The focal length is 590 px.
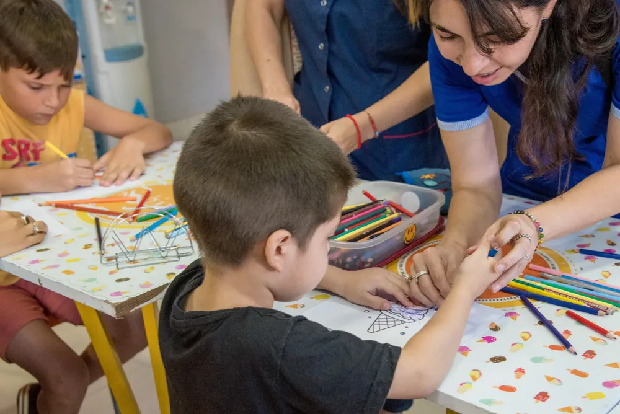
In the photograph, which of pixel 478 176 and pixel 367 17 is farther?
pixel 367 17

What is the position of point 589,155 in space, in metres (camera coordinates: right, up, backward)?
(0.55, 0.10, -1.16)

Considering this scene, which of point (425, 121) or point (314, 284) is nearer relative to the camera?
point (314, 284)

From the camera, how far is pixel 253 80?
1602 mm

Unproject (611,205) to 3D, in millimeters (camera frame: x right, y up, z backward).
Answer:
(498, 3, -982)

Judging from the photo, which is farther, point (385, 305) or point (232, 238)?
point (385, 305)

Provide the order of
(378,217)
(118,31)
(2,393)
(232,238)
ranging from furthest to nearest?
(118,31) > (2,393) > (378,217) > (232,238)

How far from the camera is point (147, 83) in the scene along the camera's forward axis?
2941 millimetres

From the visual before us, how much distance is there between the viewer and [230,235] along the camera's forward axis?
715 mm

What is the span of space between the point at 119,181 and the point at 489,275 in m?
0.99

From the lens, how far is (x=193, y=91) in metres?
3.60

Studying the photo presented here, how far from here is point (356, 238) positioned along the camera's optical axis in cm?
104

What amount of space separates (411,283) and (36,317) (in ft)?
2.88

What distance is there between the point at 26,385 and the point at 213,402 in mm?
881

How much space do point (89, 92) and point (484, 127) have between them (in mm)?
2090

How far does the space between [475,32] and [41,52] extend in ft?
3.85

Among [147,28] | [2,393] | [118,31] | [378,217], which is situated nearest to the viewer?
[378,217]

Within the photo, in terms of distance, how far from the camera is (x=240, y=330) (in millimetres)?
673

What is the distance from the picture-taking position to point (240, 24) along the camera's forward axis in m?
1.62

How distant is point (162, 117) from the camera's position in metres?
3.48

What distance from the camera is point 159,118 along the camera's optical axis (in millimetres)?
3465

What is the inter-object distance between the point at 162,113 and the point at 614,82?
287 cm

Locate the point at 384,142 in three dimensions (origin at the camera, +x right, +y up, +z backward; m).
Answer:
(0.19, 0.16, -1.49)
